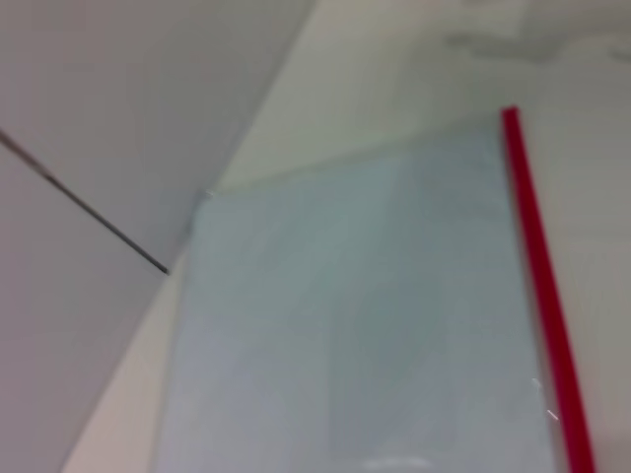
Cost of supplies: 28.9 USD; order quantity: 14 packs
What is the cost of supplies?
28.9 USD
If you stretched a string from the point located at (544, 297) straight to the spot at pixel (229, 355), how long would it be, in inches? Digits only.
7.0
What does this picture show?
It is a blurry close view of a clear or pale flat sheet or pouch with a red strip along one edge, lying on a light surface.
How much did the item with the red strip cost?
The photo doesn't show what it cost, so I can't tell.
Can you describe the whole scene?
A flat, see-through or pale bluish-grey pouch or sheet with a red strip down its right side lies on an off-white surface. A plain greyish panel with a thin dark line on it fills the left side. The image is blurry, and some indistinct pale shapes are at the top right.
